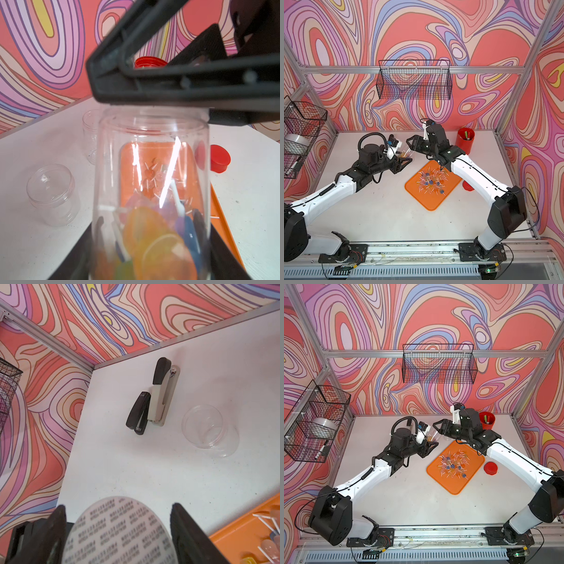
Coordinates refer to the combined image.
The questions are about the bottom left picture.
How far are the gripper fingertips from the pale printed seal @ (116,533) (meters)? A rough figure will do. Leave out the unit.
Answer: 0.02
